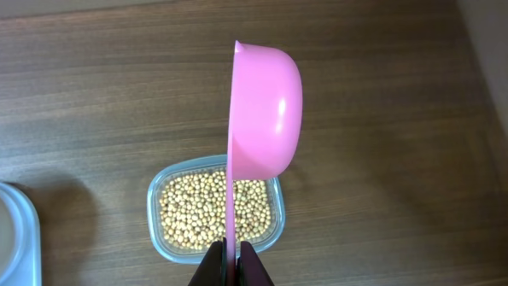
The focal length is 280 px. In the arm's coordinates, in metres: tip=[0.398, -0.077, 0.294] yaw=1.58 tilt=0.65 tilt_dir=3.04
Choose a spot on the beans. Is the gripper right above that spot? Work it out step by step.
Beans: pixel (213, 209)
Spot straight below the gripper: (215, 226)
Error right in the picture ~ -0.005 m
Error up in the picture ~ 0.020 m
Picture right, in the arm's axes = (cos(yaw), sin(yaw)) = (cos(1.58), sin(1.58)) = (-0.009, 1.000)
Picture up, in the arm's axes = (-sin(yaw), cos(yaw)) = (-1.000, -0.009)
Move = error right * picture right + error up * picture up = -0.005 * (-0.009, 1.000) + 0.020 * (-1.000, -0.009) = (-0.020, -0.005) m
Goal = tip + move = (0.398, -0.077) + (-0.020, -0.005) = (0.378, -0.082) m
Length of the move = sqrt((-0.020)**2 + (-0.005)**2) = 0.021 m
Lined up (within 0.02 m)? 0.021 >= 0.02, so no
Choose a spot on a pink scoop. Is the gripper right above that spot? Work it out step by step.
Pink scoop: pixel (265, 111)
Spot straight below the gripper: (215, 226)
Error right in the picture ~ 0.012 m
Error up in the picture ~ 0.053 m
Picture right, in the arm's axes = (cos(yaw), sin(yaw)) = (cos(1.58), sin(1.58)) = (-0.009, 1.000)
Picture up, in the arm's axes = (-sin(yaw), cos(yaw)) = (-1.000, -0.009)
Move = error right * picture right + error up * picture up = 0.012 * (-0.009, 1.000) + 0.053 * (-1.000, -0.009) = (-0.053, 0.012) m
Goal = tip + move = (0.398, -0.077) + (-0.053, 0.012) = (0.345, -0.065) m
Length of the move = sqrt((-0.053)**2 + 0.012**2) = 0.054 m
Lined up (within 0.02 m)? 0.054 >= 0.02, so no
